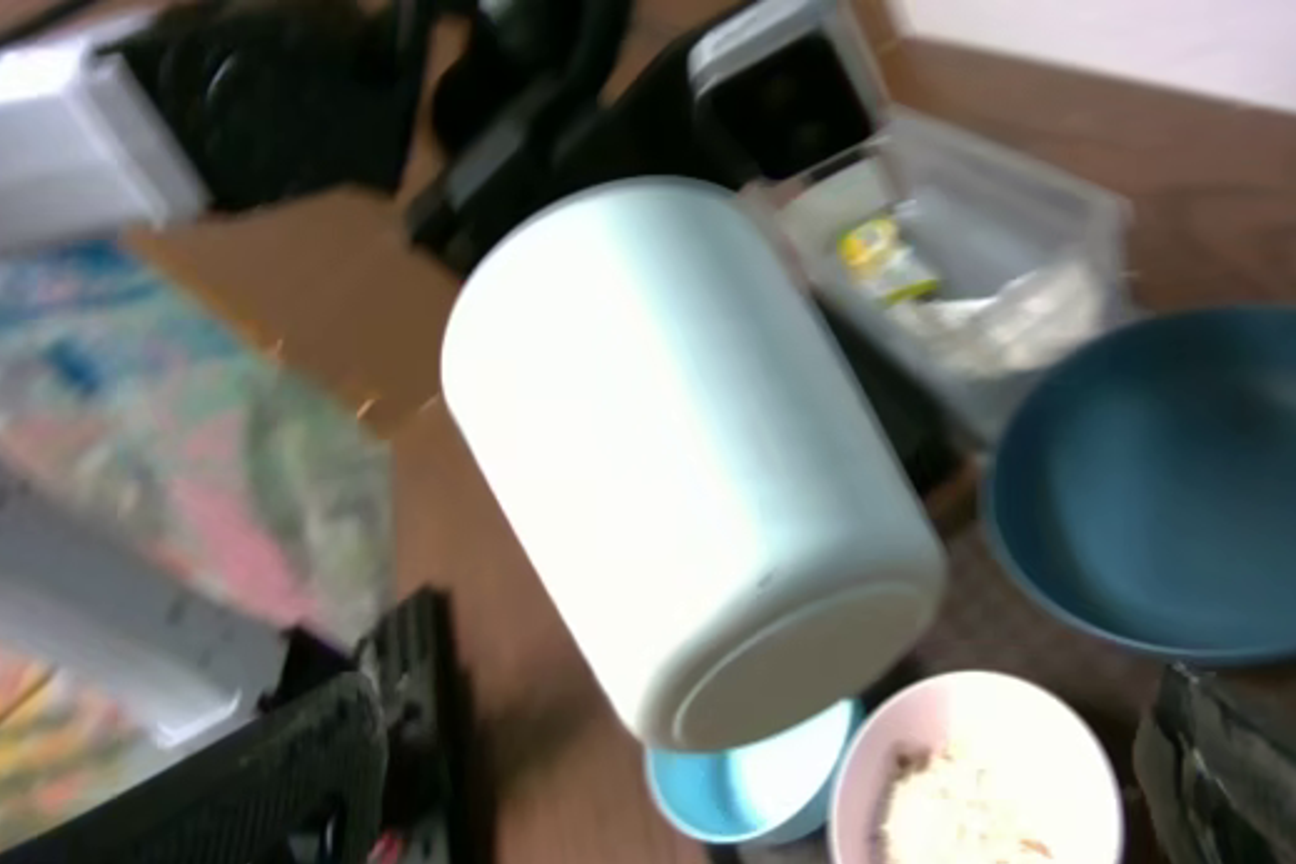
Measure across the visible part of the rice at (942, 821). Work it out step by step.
Real size ≈ 6.3 cm
Endpoints: (880, 821), (1025, 821)
Apparent size = 1025 - 880 = 145 px
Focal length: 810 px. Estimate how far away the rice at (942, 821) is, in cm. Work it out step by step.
Depth = focal length · real size / apparent size = 810 · 6.3 / 145 = 35.2 cm
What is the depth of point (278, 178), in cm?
26.1
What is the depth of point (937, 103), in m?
0.824
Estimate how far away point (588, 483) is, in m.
0.129
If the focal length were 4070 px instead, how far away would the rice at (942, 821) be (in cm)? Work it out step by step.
Depth = focal length · real size / apparent size = 4070 · 6.3 / 145 = 176.8 cm
